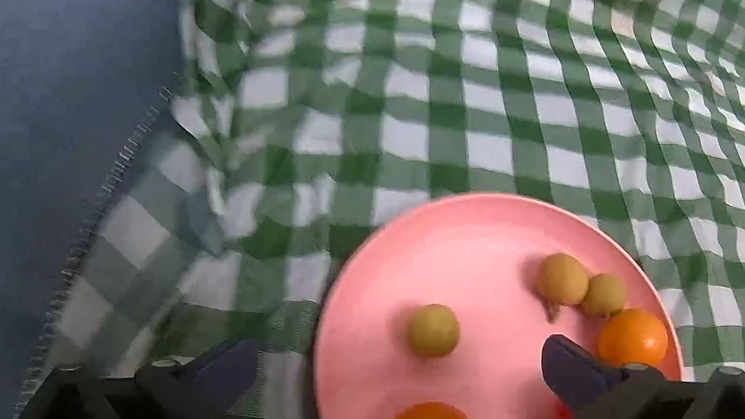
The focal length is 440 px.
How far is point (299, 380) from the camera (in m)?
0.190
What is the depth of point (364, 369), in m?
0.198
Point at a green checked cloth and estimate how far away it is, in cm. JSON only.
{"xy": [636, 36], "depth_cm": 42.4}
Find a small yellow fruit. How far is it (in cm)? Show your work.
Location: (431, 327)
Endpoints: (433, 304), (433, 357)
Size in pixels = 357 - 304 = 53 px
Real size ≈ 2.6 cm
Distance = focal length * real size / size in pixels = 440 * 2.6 / 53 = 21.6 cm
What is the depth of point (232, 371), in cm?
11.5
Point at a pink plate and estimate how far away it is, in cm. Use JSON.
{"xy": [470, 252], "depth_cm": 24.5}
